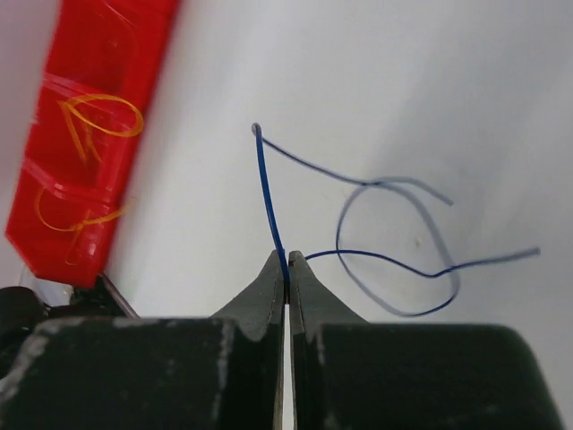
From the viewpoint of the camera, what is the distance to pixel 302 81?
12.68 inches

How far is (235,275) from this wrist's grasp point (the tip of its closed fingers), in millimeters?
211

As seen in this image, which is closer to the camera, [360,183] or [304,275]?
[304,275]

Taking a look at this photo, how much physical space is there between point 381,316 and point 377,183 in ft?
0.332

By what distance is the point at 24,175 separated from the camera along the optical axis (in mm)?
504

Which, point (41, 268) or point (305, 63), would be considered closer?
point (305, 63)

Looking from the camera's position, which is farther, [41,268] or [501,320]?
[41,268]

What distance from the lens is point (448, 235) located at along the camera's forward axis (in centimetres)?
23.9

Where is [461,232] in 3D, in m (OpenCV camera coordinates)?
(0.115, 0.010, 0.235)

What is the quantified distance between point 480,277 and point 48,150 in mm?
569

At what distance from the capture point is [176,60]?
0.438 m

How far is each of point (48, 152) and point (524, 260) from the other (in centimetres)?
58.9

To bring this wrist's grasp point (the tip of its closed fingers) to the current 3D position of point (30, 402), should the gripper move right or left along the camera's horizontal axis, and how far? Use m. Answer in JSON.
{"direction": "left", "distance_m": 0.021}

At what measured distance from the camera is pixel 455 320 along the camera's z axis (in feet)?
0.761

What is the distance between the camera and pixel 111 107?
41.7 centimetres

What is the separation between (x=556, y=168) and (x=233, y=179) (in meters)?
0.268

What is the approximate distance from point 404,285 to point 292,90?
201 mm

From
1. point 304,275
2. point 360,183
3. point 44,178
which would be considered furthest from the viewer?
point 44,178

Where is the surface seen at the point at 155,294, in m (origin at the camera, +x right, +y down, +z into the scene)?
(-0.164, 0.093, 0.423)

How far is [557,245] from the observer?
8.03 inches

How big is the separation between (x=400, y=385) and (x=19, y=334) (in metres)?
0.454

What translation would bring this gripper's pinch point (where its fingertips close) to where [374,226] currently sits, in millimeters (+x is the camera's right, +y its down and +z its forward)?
(66, -10, 121)

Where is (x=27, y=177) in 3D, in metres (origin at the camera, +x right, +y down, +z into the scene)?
(-0.385, -0.058, 0.506)

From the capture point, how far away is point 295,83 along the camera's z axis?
0.326 metres

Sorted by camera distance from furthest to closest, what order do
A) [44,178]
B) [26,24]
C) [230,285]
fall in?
[26,24]
[44,178]
[230,285]

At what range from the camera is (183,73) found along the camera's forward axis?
1.406 feet

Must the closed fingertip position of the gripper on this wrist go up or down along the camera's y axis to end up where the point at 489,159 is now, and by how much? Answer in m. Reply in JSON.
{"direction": "up", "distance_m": 0.055}
